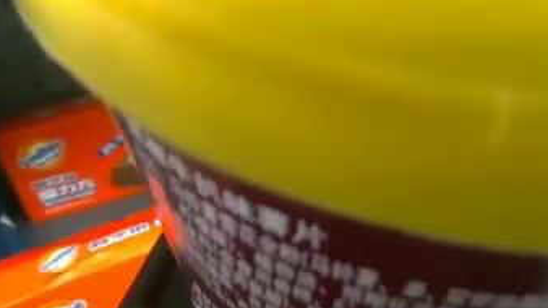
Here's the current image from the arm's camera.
Input: Compute the depth of the surface at column 17, row 159 in camera coordinates.
Output: 45.5cm
Input: Distance to the surface at column 31, row 171 exceeds distance to the surface at column 122, row 255 by how much?
Output: 14.6cm
Input: From the camera's point of view, is the surface at column 46, row 77 more than 20cm away?
Output: Yes
